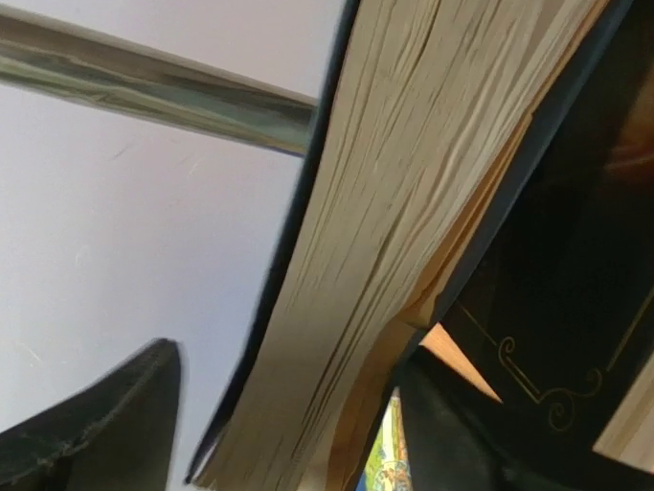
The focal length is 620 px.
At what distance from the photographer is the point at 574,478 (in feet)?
0.223

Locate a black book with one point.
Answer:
(605, 211)

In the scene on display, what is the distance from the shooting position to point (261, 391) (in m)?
0.121

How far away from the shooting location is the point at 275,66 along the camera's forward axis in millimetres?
618

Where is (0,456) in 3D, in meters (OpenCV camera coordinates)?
(-0.042, 0.027, 0.074)

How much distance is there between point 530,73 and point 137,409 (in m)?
0.088

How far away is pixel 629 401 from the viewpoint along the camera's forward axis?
130 millimetres

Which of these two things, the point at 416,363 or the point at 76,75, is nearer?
the point at 416,363

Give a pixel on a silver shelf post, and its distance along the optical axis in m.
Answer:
(43, 60), 0.214 m

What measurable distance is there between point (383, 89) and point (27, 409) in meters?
0.696

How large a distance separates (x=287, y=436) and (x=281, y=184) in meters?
0.553

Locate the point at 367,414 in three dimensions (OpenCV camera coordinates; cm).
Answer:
(0.8, 3.5, 12.6)

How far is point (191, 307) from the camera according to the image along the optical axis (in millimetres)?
685

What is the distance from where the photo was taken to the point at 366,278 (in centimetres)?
11.4

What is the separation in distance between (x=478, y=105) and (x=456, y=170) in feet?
0.036

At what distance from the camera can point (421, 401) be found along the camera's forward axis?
0.116m

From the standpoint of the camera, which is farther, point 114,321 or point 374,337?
point 114,321

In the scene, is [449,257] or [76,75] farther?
[76,75]

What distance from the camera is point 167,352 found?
0.426ft
